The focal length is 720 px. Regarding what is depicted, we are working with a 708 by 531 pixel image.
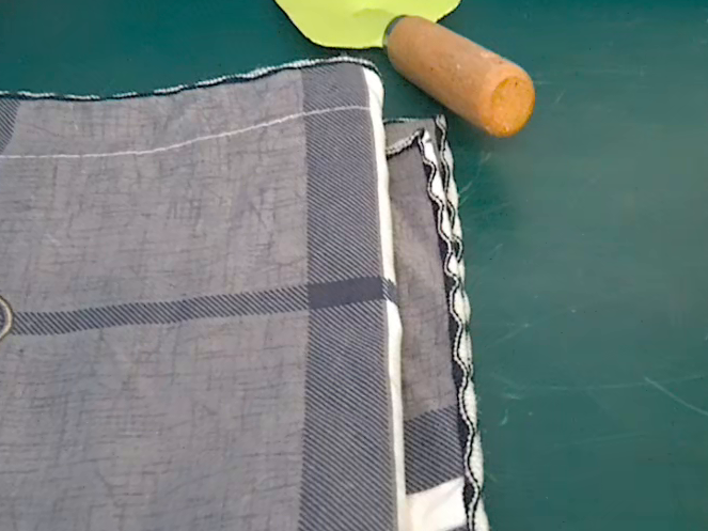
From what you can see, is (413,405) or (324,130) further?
(324,130)

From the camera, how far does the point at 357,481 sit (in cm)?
16.9

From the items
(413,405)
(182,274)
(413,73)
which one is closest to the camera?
(413,405)

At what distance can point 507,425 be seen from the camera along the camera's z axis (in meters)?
0.19

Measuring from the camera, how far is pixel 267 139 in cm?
25.6

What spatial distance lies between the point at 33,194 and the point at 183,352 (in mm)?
88

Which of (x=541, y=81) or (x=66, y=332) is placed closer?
(x=66, y=332)

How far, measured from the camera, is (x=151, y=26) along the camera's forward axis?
0.35 metres

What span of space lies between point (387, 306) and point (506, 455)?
0.165 ft

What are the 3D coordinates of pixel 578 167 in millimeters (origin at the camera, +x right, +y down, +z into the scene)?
(82, -33, 254)

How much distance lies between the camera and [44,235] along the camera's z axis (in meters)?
0.25

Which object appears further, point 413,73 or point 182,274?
point 413,73

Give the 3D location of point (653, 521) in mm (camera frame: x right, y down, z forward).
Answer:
(74, 60, 163)

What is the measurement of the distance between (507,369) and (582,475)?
0.04m

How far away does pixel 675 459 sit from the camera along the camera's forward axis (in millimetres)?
173

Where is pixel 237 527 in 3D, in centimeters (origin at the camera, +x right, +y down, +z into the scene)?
(-2.6, 5.7, 17.0)

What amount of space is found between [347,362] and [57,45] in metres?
0.23

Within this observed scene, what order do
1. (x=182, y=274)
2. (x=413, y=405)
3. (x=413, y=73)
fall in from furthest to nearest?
(x=413, y=73)
(x=182, y=274)
(x=413, y=405)

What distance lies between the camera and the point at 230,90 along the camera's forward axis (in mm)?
276

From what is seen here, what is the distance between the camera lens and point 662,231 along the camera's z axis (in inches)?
8.96

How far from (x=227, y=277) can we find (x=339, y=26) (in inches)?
5.79

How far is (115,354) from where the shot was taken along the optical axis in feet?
0.69

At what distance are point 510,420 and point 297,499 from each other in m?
0.06
